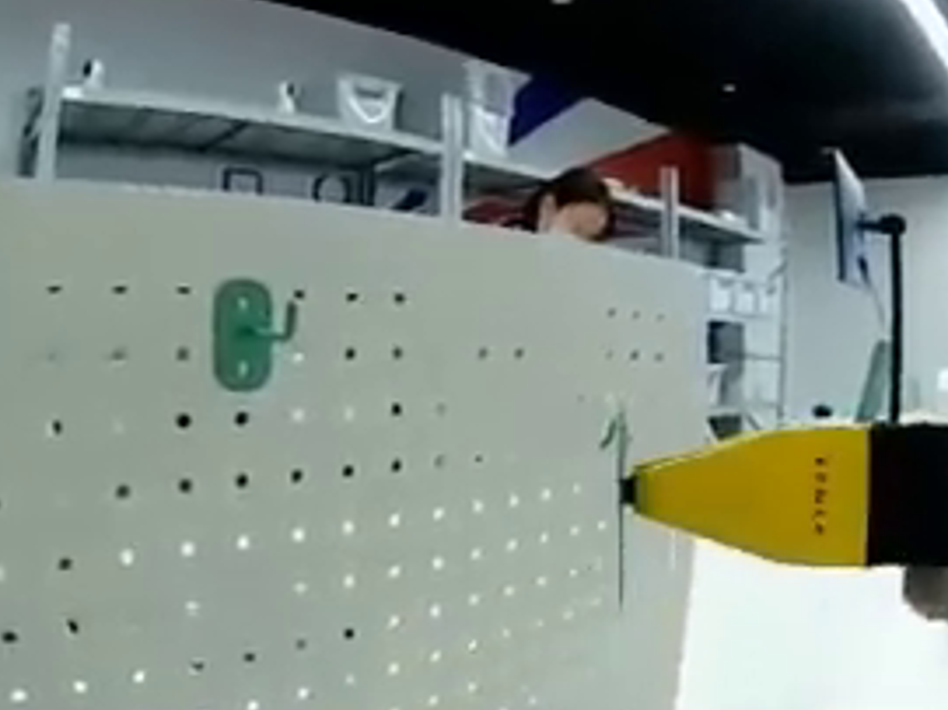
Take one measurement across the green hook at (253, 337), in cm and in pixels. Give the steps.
True span ≈ 4.5 cm
Edges: (253, 278), (253, 389)
Apparent span = 389 − 278 = 111 px
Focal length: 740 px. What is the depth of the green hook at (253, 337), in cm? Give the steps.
Depth = focal length × true span ÷ apparent span = 740 × 4.5 ÷ 111 = 30.0 cm
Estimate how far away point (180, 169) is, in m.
2.692
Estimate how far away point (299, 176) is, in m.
3.056
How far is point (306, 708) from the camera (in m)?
0.323
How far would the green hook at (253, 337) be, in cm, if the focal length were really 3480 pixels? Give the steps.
Depth = focal length × true span ÷ apparent span = 3480 × 4.5 ÷ 111 = 141.1 cm
